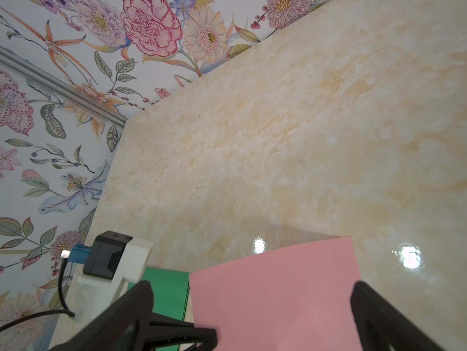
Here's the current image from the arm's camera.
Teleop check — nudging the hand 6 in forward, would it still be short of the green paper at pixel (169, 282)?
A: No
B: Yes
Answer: B
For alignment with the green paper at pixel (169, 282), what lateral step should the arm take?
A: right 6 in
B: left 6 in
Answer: B
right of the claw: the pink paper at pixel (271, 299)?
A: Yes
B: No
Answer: A
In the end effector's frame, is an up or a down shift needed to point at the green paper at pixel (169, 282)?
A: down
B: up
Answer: A
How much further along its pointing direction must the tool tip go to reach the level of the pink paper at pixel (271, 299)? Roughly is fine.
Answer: 3 in
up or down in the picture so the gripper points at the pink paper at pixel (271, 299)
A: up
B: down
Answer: B
